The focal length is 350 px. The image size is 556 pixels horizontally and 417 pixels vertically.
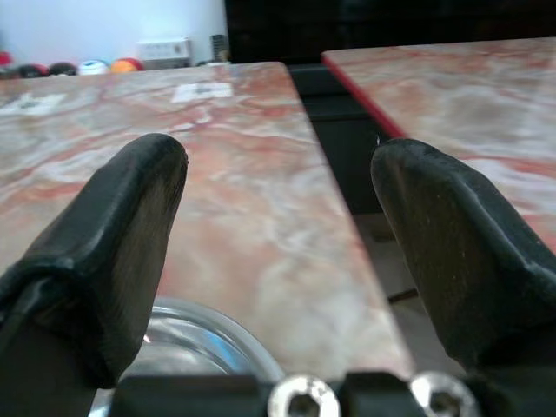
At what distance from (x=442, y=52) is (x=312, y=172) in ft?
2.13

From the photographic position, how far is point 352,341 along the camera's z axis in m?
0.18

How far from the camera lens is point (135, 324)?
2.62 inches

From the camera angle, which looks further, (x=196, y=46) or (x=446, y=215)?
(x=196, y=46)

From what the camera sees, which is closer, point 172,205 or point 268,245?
point 172,205

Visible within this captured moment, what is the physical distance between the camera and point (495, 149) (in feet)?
1.10

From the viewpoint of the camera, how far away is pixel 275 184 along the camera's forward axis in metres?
0.32

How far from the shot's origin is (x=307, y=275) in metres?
0.23

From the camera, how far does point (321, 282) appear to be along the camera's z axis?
21.9 cm

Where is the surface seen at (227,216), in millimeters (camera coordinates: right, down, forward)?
(-39, 10, 280)

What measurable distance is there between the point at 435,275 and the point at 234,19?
101.7 cm

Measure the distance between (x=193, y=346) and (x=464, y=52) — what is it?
0.87 m

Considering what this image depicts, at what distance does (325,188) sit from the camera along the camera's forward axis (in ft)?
1.02

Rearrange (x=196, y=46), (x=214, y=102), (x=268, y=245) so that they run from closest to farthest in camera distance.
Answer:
1. (x=268, y=245)
2. (x=214, y=102)
3. (x=196, y=46)

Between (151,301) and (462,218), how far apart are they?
0.209 ft

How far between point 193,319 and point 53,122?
1.476ft

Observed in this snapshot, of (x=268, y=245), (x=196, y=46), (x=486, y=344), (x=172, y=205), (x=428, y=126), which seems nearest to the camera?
(x=486, y=344)

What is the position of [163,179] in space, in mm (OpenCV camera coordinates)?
(-25, -5, 80)

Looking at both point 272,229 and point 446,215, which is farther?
point 272,229

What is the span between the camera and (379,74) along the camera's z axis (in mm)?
592

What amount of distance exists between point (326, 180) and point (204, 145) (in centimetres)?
15.4

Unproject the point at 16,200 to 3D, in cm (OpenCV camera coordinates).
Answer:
(-23.4, -0.3, 31.8)

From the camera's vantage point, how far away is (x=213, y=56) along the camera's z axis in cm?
113.5
